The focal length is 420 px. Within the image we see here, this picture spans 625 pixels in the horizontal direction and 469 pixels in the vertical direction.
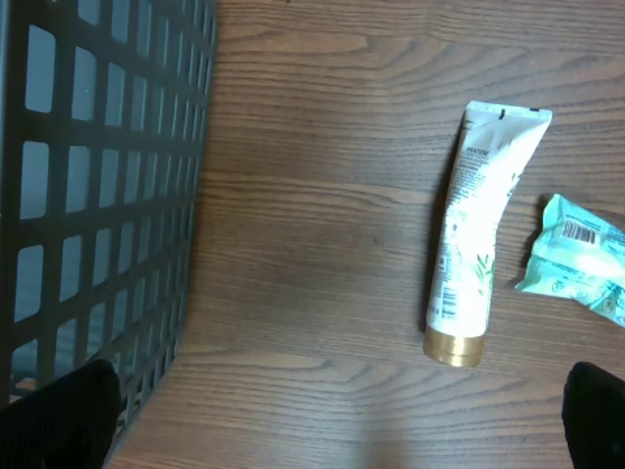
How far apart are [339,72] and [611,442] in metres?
0.332

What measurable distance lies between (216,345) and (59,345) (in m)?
0.232

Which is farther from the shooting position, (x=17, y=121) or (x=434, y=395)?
(x=434, y=395)

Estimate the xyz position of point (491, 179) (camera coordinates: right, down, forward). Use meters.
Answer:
(0.131, -0.041, 0.303)

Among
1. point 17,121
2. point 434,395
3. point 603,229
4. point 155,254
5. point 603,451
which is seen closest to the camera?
point 603,451

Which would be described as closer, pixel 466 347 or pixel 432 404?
pixel 466 347

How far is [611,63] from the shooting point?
32.9cm

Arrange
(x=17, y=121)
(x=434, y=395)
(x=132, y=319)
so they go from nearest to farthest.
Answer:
(x=17, y=121) → (x=132, y=319) → (x=434, y=395)

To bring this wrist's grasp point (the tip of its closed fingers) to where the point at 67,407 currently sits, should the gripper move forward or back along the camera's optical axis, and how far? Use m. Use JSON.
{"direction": "back", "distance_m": 0.021}

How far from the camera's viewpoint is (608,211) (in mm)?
345

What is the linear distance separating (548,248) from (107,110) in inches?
12.56

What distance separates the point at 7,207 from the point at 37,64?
0.162ft

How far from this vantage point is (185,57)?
285 millimetres

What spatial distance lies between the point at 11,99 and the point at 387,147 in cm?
27.8

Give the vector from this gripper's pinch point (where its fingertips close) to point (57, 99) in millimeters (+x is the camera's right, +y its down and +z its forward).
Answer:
(-93, -81, 57)

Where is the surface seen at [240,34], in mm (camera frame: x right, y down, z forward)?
(-60, -168, 358)

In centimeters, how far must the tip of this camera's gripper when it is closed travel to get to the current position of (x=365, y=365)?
30.8

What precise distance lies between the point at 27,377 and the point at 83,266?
4.9 centimetres

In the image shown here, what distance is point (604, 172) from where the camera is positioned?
1.119 ft

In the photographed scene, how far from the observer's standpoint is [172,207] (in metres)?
0.308

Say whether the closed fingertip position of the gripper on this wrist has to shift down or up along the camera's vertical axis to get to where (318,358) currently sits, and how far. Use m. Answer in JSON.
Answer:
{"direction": "down", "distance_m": 0.081}

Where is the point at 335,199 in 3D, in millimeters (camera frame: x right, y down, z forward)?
(20, -30, 369)

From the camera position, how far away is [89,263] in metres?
0.194

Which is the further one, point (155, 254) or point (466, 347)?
point (466, 347)

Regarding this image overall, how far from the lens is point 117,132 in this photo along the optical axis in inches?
7.99

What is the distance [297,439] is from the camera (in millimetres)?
405

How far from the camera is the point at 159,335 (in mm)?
313
